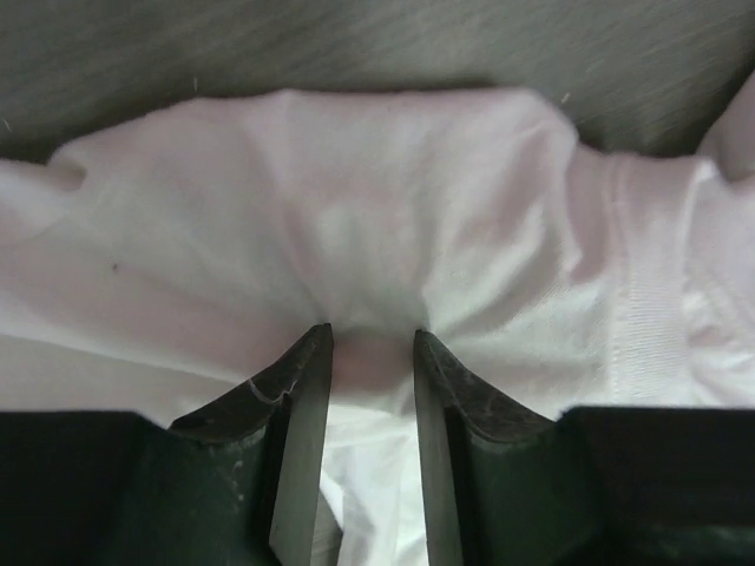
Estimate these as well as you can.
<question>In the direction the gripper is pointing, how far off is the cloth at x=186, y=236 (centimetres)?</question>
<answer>About 1.1 cm.</answer>
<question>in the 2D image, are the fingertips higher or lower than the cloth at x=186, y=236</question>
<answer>Lower.</answer>
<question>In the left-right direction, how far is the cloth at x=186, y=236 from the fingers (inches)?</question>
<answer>Left by 2.0 in.</answer>
